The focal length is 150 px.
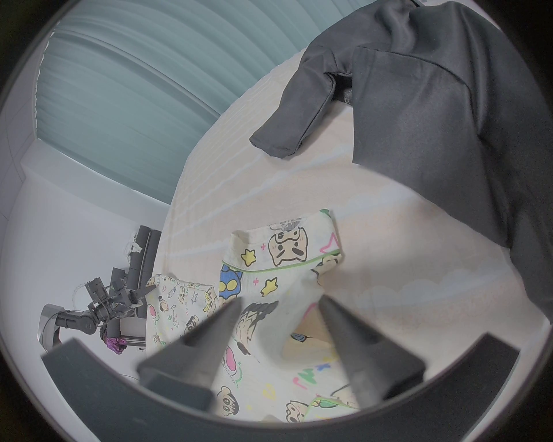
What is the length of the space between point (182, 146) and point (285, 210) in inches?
64.34

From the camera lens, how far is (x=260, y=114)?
0.361 meters

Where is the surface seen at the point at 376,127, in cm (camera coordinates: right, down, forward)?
(7.5, -7.0, 8.7)

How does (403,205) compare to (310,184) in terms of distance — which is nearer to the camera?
(403,205)

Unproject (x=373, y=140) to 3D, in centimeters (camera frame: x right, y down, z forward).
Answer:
(7.6, -6.3, 9.5)

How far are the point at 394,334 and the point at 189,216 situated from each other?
0.506m

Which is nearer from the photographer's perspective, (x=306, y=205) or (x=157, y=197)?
(x=306, y=205)

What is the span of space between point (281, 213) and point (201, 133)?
1.465m

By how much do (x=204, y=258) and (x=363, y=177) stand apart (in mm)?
290

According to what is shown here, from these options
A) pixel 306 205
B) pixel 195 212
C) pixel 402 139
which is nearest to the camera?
pixel 402 139

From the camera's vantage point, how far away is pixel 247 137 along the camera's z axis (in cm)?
35.0

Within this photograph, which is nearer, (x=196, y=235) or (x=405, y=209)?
(x=405, y=209)

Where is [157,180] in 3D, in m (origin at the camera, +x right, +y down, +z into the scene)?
(-1.520, -0.516, 1.568)

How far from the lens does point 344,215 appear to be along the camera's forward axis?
0.127 metres

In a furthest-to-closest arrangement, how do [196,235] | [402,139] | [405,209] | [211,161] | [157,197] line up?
[157,197] > [211,161] > [196,235] > [405,209] > [402,139]

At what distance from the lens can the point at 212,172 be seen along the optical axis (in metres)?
0.421

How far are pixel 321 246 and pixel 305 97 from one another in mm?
185

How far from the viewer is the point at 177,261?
0.376 meters

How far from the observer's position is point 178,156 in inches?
53.71

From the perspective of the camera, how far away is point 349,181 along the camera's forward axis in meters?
0.134

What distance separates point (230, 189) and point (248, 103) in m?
0.498

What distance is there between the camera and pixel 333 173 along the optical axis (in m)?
0.148

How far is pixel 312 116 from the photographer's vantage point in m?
0.162
